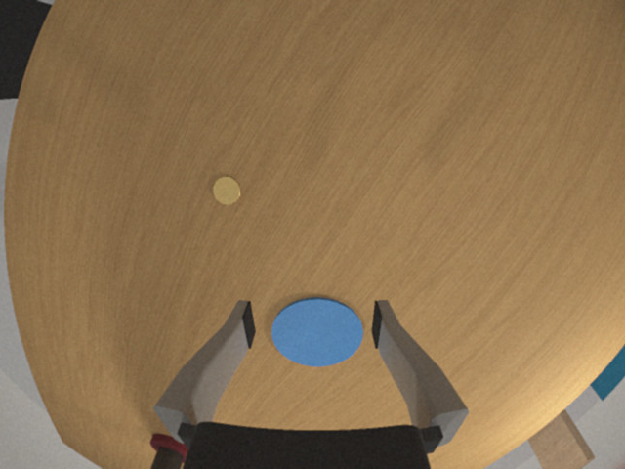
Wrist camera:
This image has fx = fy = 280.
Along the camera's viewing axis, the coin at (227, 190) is 8.2 inches out.
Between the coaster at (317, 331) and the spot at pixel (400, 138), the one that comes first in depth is the spot at pixel (400, 138).
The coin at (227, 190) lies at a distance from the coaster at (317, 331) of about 6.0 inches.
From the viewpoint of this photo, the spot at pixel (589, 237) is 8.5 inches away.
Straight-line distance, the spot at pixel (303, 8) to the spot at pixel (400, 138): 4.9 inches.
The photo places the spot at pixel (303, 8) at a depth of 6.2 inches.
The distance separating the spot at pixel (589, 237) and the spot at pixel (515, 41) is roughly 9.4 inches.
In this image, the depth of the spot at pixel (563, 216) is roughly 8.2 inches.
